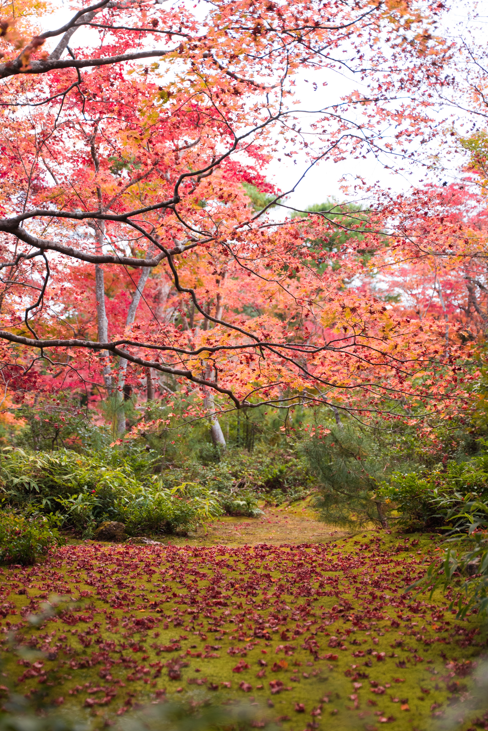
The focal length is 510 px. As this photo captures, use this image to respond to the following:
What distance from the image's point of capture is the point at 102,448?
879 cm

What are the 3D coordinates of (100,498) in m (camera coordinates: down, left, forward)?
(1.67, 1.80, 6.44)

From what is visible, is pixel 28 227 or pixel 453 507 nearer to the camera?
pixel 453 507

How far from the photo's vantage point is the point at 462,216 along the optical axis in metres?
12.4

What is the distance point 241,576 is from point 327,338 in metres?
11.2

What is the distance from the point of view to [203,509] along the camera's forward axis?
7270 mm

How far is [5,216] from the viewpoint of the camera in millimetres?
7547

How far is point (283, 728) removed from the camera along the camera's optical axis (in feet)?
6.27

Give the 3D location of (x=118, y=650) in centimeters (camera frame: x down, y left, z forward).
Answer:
(145, 64, 261)

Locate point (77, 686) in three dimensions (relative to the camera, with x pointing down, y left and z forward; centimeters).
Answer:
(140, 73, 224)

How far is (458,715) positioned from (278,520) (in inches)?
294

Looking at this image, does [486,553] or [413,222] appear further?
[413,222]

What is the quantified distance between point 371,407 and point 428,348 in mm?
3434

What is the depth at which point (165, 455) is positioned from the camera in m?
9.69

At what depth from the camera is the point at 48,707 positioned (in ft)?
6.79

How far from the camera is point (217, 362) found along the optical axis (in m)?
5.13

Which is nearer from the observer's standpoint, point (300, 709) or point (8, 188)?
point (300, 709)

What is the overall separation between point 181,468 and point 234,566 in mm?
5307

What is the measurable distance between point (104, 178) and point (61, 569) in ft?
21.9

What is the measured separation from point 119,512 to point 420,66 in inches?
226

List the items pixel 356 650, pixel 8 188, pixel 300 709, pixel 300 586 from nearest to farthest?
pixel 300 709 < pixel 356 650 < pixel 300 586 < pixel 8 188

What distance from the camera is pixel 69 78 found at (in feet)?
23.0

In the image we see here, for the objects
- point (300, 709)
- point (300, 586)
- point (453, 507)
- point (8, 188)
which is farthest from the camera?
point (8, 188)
